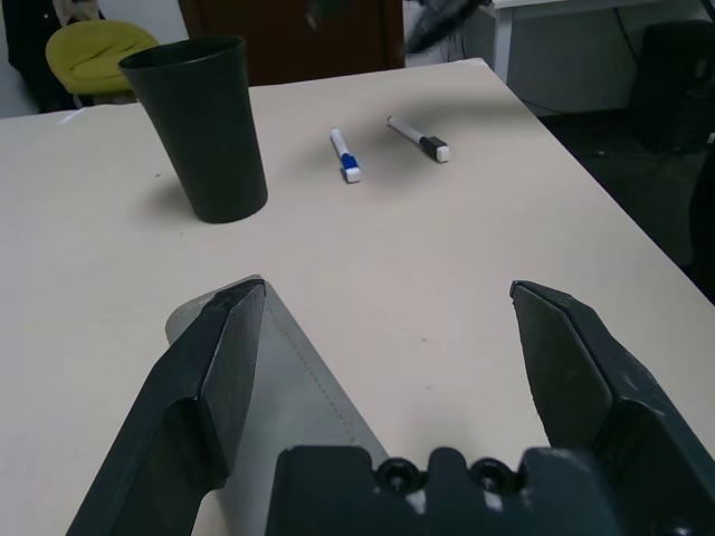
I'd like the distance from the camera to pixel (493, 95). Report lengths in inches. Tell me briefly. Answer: From where the picture was taken, pixel (493, 95) is about 19.0 inches away.
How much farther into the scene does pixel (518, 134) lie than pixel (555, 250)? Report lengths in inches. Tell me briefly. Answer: Behind pixel (555, 250), at a greater camera distance, sits pixel (518, 134), by 5.3 inches.
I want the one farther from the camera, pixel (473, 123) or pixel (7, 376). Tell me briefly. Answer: Given pixel (473, 123) and pixel (7, 376), the farther one from the lens is pixel (473, 123).
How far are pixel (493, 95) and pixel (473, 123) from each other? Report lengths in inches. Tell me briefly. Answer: A string stretched from pixel (493, 95) to pixel (473, 123) would measure 3.2 inches.
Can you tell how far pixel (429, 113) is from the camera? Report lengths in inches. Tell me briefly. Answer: Relative to the camera, pixel (429, 113) sits at a depth of 18.3 inches.
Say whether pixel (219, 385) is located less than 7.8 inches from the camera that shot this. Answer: yes
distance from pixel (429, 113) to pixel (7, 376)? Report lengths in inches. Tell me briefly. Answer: The 3D distance between pixel (429, 113) and pixel (7, 376) comes to 16.4 inches.
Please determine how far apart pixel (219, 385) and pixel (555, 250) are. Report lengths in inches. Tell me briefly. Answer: The 3D distance between pixel (219, 385) and pixel (555, 250) comes to 9.1 inches.
